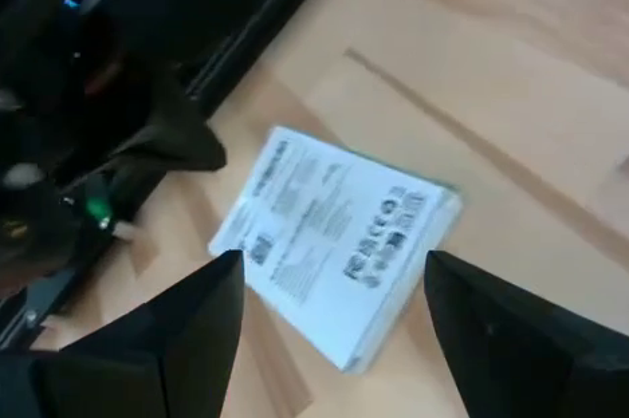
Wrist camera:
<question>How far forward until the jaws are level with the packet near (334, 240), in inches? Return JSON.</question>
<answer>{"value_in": 4.3}</answer>
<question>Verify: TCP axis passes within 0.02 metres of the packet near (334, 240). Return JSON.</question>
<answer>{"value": false}</answer>
